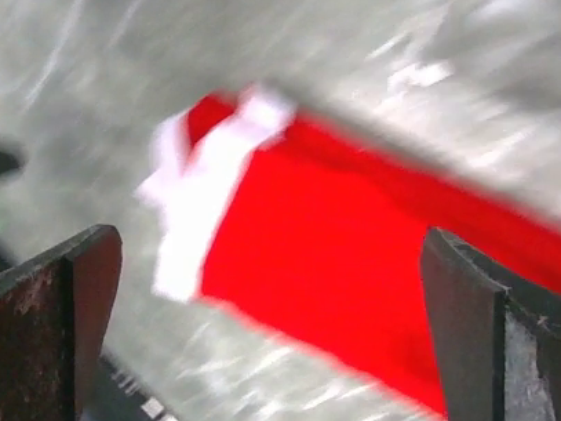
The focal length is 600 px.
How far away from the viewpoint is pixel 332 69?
23.1 centimetres

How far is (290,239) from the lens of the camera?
239mm

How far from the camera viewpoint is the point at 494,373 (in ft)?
0.319

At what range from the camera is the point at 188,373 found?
1.130 ft

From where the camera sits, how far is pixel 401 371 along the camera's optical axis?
23.8cm

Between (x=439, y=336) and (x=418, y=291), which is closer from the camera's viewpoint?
(x=439, y=336)

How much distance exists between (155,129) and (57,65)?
0.076m

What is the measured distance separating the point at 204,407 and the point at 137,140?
155 mm

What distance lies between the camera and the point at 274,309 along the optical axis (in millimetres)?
266

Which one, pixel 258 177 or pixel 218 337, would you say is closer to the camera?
pixel 258 177

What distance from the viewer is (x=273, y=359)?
0.302 metres

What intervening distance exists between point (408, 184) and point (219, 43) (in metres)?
0.106

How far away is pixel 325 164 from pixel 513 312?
0.447 ft

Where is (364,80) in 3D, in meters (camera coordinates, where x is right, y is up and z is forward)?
(0.032, 0.050, 0.225)

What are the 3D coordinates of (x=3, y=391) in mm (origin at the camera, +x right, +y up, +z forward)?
(-42, -27, 94)

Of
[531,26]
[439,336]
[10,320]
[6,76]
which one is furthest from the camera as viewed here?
[6,76]

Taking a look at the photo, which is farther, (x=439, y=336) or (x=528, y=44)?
(x=528, y=44)

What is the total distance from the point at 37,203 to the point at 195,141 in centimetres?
17.1

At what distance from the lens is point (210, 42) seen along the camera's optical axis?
0.260 m

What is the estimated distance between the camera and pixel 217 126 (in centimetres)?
24.3

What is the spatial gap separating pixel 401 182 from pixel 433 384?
3.14 inches

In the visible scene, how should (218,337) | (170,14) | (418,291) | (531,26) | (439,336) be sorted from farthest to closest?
1. (218,337)
2. (170,14)
3. (418,291)
4. (531,26)
5. (439,336)

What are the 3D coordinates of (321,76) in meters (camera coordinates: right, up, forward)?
(0.016, 0.053, 0.235)
